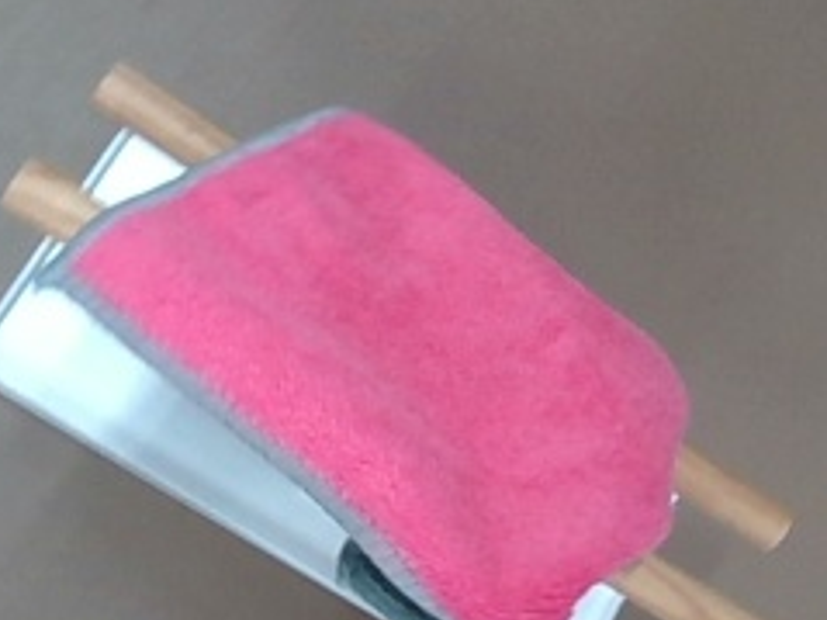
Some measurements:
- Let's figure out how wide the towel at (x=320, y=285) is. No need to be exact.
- 15 cm.
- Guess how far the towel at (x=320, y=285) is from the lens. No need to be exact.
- 35 cm.
